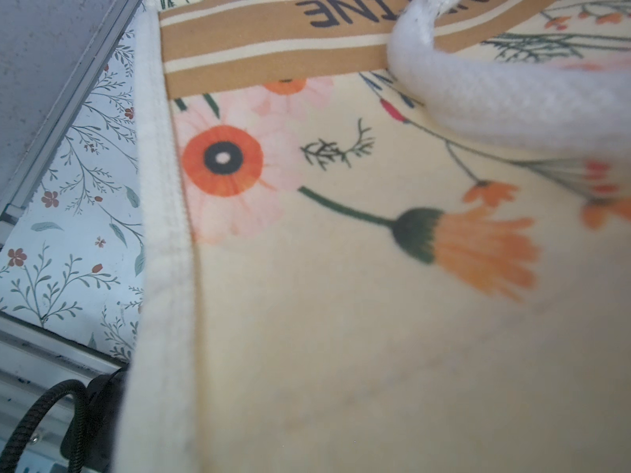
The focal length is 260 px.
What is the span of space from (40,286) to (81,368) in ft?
0.290

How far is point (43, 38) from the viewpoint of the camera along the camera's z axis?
27.1cm

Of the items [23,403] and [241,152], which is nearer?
[241,152]

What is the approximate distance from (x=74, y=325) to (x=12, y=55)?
0.915 ft

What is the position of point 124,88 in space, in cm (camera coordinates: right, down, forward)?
(-22.3, -16.2, 28.6)

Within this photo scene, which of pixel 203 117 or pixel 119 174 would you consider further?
pixel 119 174

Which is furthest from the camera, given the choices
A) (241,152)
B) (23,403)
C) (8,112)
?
(8,112)

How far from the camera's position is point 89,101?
0.909 ft

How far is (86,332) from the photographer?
245 mm

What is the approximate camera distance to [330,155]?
0.080 metres

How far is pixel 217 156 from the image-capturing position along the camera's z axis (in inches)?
3.09

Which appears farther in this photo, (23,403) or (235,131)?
(23,403)

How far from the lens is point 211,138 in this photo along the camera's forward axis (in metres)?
0.082

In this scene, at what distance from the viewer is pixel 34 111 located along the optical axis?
0.940 ft

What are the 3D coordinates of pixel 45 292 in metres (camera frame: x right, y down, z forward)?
(-0.274, 0.054, 0.242)

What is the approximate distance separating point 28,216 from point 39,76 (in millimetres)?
165

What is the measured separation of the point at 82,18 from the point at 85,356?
384 mm

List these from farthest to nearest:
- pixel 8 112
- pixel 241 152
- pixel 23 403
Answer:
pixel 8 112 > pixel 23 403 > pixel 241 152

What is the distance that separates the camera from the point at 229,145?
80 millimetres

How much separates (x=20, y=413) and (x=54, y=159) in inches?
9.46

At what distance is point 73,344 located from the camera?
0.242 meters

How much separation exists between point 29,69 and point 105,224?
0.645 ft

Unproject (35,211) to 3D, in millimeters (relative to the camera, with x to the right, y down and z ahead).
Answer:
(-296, -25, 250)
